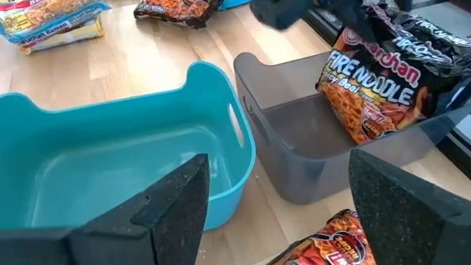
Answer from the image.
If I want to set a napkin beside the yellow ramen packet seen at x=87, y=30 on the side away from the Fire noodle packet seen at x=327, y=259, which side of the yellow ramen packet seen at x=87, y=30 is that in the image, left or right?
left
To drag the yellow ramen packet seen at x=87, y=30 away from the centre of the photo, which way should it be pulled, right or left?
left
